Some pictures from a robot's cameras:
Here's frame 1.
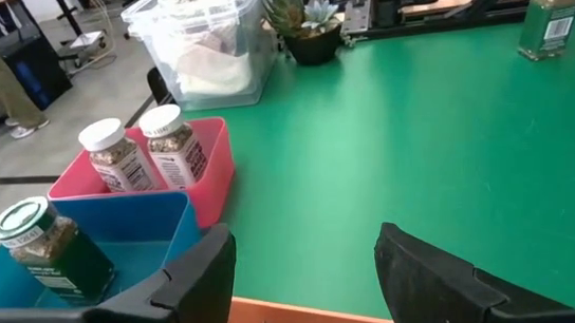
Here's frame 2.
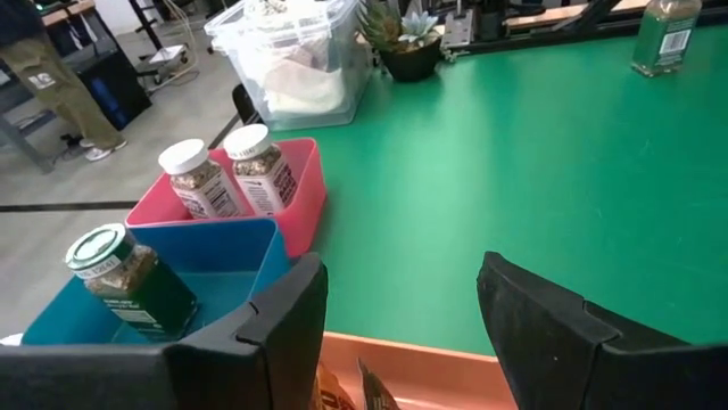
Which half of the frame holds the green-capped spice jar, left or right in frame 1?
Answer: left
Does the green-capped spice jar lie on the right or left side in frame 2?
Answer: left
